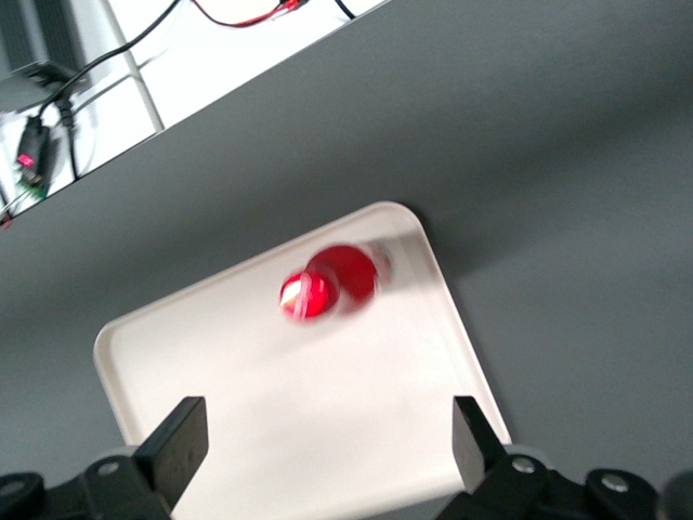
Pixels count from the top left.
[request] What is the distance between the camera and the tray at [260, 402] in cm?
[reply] 43.1 cm.
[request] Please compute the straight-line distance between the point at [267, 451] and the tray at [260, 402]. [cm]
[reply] 5.2 cm.
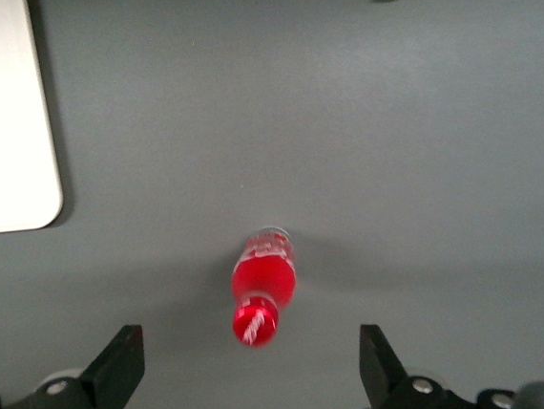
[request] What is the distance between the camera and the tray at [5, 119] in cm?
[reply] 38.8 cm.
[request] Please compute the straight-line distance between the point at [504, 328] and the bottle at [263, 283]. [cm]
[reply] 31.8 cm.
